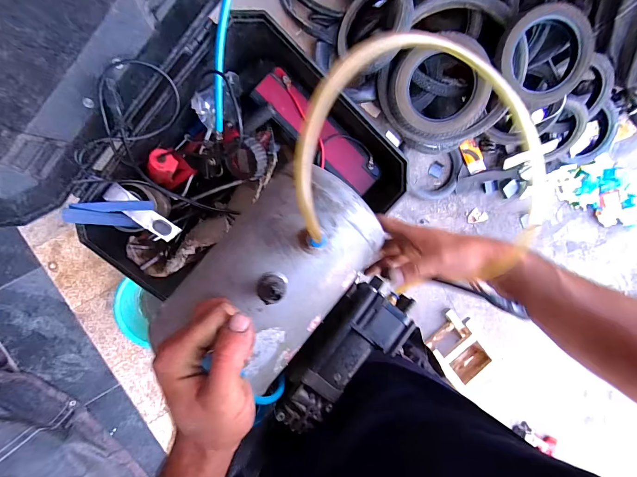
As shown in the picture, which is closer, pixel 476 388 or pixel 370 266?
pixel 370 266

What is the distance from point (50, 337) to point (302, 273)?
61.75 inches

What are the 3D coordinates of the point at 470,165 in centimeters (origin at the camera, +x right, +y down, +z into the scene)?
(74.0, -35.6, 153.4)

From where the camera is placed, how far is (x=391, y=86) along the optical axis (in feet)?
4.351

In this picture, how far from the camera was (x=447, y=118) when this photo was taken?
4.459 feet

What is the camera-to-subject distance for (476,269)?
35.8 centimetres

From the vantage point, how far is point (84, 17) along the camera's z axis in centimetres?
39.1

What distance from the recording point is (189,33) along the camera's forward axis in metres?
0.441

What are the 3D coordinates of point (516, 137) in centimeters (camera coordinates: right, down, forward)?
(91.3, -46.9, 144.9)

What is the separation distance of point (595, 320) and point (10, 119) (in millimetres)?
740

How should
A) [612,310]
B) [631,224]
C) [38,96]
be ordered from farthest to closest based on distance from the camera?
[631,224], [38,96], [612,310]

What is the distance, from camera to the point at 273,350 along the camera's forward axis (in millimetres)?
327

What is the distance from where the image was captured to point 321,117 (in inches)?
8.39

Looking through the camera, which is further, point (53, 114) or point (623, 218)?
point (623, 218)

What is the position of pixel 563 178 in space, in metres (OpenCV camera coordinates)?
(1.259, -0.309, 1.617)

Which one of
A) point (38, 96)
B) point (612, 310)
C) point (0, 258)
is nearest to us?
point (612, 310)

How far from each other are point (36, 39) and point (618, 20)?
6.013 feet

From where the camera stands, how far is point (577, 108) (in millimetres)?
1428

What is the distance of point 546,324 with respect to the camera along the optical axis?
34.9cm

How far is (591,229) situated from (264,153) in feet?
6.371

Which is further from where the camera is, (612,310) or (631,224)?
(631,224)

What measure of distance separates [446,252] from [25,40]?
21.19 inches

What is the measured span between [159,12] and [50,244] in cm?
134.2
